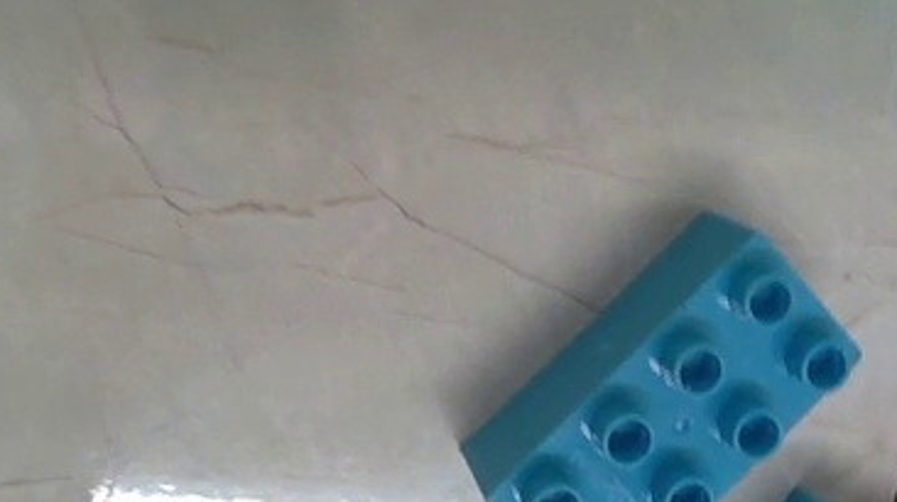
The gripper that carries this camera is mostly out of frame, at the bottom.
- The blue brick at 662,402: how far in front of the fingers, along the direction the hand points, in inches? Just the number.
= 2.2
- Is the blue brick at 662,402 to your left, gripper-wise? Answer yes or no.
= no
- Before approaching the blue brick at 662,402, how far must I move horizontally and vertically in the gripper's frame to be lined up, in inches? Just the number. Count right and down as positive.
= 1.5, 1.5
